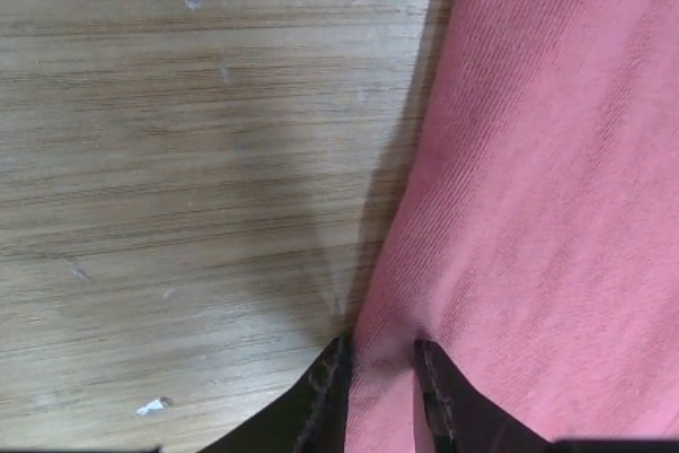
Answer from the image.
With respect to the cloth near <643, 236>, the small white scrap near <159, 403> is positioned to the left in the frame.
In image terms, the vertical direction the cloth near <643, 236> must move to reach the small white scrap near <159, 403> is down.
